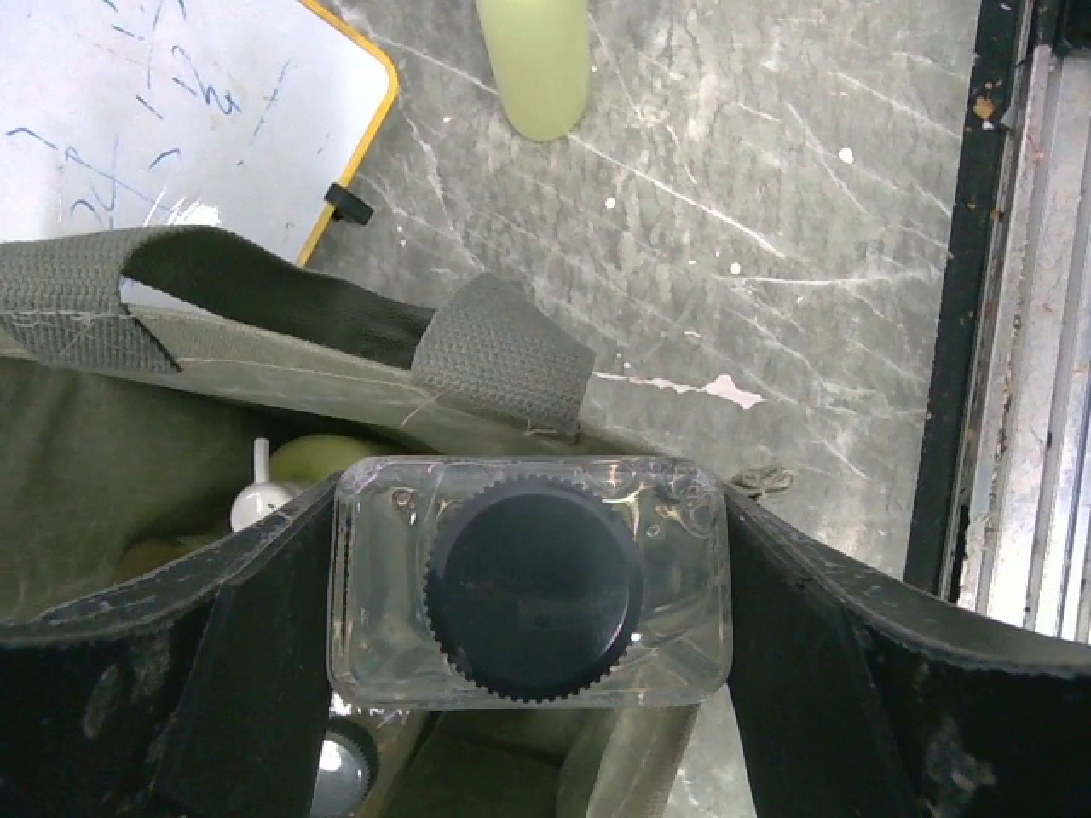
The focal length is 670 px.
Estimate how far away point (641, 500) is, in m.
0.117
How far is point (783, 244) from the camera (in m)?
0.442
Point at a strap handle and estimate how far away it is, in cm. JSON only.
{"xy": [505, 350], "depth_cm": 15.3}
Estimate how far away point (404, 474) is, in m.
0.119
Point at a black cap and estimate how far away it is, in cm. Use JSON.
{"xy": [532, 580], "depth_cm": 10.0}
